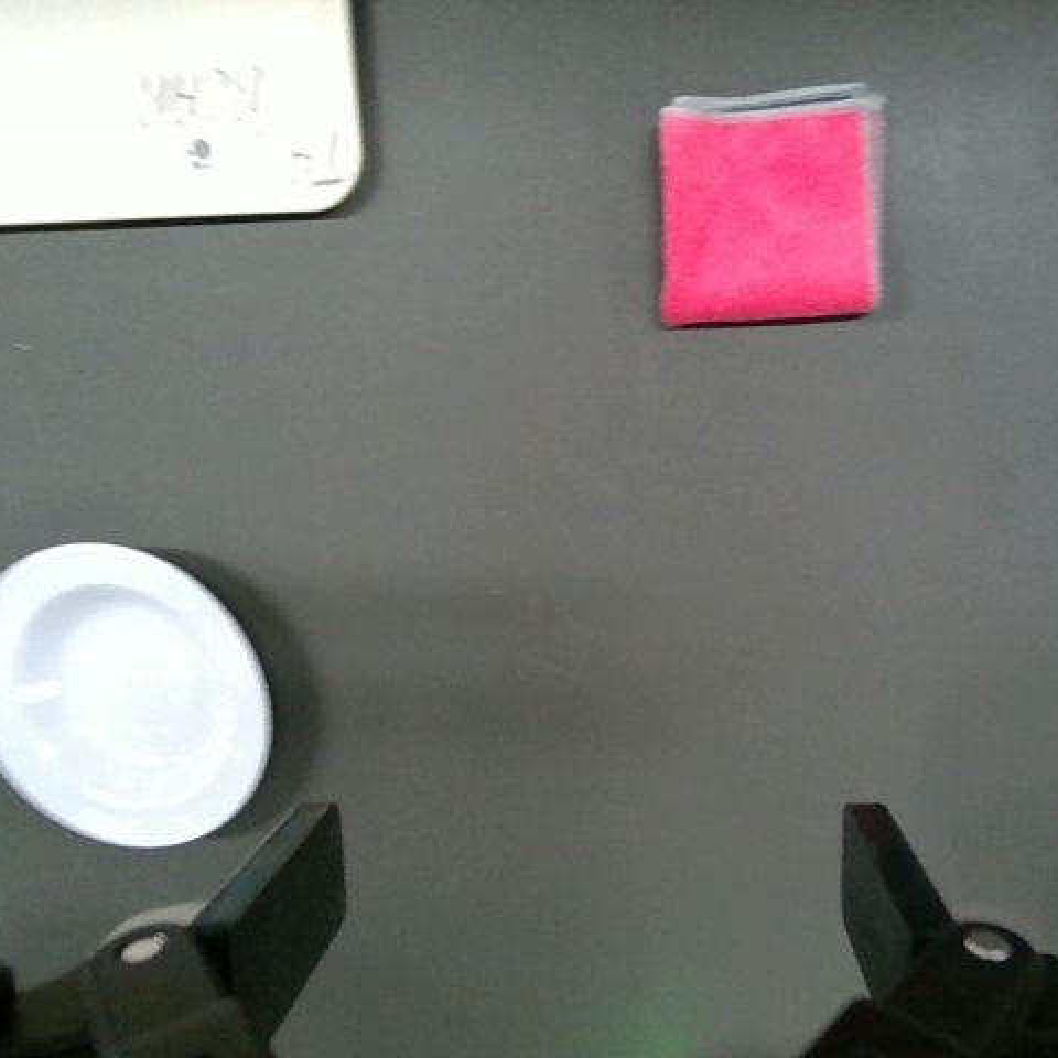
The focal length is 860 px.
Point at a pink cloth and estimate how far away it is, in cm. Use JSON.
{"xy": [770, 192], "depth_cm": 47.1}
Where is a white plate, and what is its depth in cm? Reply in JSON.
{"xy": [113, 682], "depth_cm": 60.2}
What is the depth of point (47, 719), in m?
0.606
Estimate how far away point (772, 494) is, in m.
0.522
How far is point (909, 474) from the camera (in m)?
0.509
